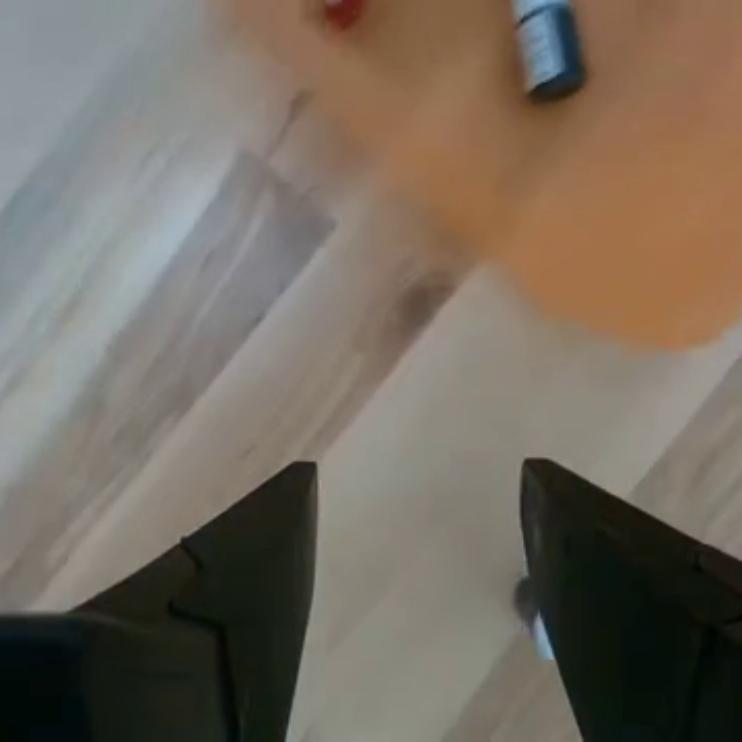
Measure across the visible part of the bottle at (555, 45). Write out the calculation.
Physical span ~ 1.8 cm
Endpoints: (519, 52), (578, 42)
Span in pixels = sqrt((578 - 519)**2 + (52 - 42)**2) = 60 px
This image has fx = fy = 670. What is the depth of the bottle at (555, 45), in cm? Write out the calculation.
Distance = focal length * physical span / span in pixels = 670 * 1.8 / 60 = 20.1 cm
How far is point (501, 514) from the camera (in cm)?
22.1
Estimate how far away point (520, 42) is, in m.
0.22
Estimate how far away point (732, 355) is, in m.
0.22
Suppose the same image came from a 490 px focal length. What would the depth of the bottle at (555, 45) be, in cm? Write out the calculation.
Distance = focal length * physical span / span in pixels = 490 * 1.8 / 60 = 14.7 cm
